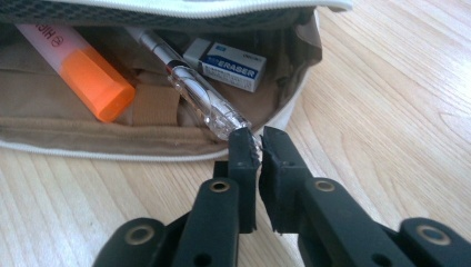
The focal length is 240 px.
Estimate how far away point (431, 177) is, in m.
0.120
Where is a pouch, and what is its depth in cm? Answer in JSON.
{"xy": [159, 132], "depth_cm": 12.8}
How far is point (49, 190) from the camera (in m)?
0.128
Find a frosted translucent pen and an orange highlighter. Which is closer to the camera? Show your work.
Frosted translucent pen: pixel (222, 118), depth ≈ 9.4 cm
Orange highlighter: pixel (104, 91), depth ≈ 11.9 cm
Comparison: 9.4 < 11.9
Closer: frosted translucent pen
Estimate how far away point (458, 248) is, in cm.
5.0
